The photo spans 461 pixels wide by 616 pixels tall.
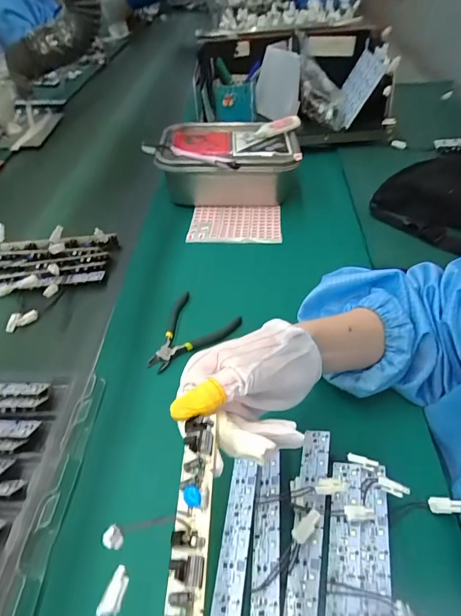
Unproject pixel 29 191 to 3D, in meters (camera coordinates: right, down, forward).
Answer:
(-0.434, -0.250, 0.823)

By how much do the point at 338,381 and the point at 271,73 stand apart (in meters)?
0.636

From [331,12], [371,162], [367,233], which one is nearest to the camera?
[367,233]

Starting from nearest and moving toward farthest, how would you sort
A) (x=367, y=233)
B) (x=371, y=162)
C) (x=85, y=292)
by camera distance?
(x=85, y=292)
(x=367, y=233)
(x=371, y=162)

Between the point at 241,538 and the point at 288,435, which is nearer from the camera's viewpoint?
the point at 288,435

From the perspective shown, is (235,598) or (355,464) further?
(355,464)

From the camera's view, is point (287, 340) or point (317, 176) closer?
point (287, 340)

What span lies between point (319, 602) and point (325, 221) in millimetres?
561

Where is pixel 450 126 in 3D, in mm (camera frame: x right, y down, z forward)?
(527, -434, 917)

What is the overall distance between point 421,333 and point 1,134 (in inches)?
41.27

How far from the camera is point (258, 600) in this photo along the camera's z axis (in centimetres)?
28.4

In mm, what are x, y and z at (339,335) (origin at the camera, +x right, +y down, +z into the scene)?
(99, 25, 345)

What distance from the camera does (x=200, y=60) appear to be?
2.591 feet

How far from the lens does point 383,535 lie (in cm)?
30.9

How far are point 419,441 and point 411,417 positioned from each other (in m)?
0.024

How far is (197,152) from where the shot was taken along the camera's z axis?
0.621 meters

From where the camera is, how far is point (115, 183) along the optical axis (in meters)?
0.827

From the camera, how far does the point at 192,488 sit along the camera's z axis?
216mm

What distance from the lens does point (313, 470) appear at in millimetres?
346

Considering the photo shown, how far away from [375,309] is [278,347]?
0.497ft

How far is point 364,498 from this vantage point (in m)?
0.332

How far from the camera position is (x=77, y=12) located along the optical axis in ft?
2.628
